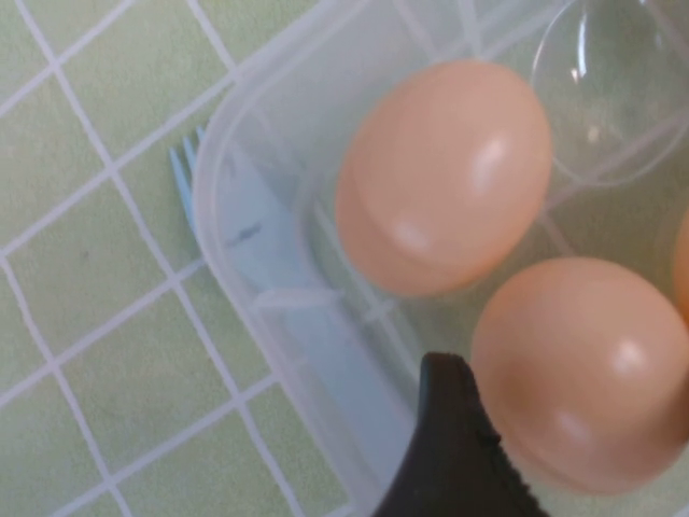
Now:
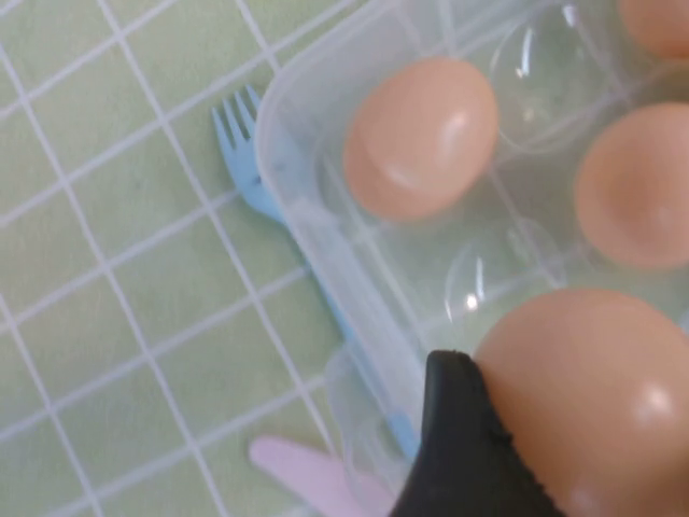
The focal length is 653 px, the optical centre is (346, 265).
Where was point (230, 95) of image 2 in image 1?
[192, 132]
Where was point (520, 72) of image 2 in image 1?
[576, 74]
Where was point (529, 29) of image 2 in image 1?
[584, 13]
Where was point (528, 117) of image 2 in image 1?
[592, 137]
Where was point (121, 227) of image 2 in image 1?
[68, 310]
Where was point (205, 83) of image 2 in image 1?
[159, 119]
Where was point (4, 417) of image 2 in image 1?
out of view
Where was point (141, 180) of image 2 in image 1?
[89, 248]
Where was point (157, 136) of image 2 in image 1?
[106, 190]
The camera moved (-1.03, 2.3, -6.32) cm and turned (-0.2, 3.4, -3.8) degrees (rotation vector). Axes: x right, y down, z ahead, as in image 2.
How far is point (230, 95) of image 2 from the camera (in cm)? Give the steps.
Match in image 1: (192, 132)
Lens distortion: small
Without the rotation = (192, 132) rotated by (0.2, -3.4, 3.8) degrees = (160, 116)
Disparity in x = 160 - 230 = -70 px
Pixels from centre = 160 - 346 = -186 px
Depth = (focal length × move right - pixels from centre × move ahead) / disparity = (653 × (-1.03) - (-186) × (-6.32)) / (-70) = (-672.59 - 1175.52) / (-70) = -1848.11 / (-70) = 26.4 cm
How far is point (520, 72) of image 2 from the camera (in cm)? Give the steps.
Match in image 1: (576, 74)
Lens distortion: small
Without the rotation = (576, 74) rotated by (0.2, -3.4, 3.8) degrees = (545, 89)
Disparity in x = 545 - 520 = 25 px
Pixels from centre = 545 - 346 = 199 px
Depth = (focal length × move right - pixels from centre × move ahead) / disparity = (653 × (-1.03) - 199 × (-6.32)) / 25 = (-672.59 - (-1257.68)) / 25 = 585.09 / 25 = 23.4 cm
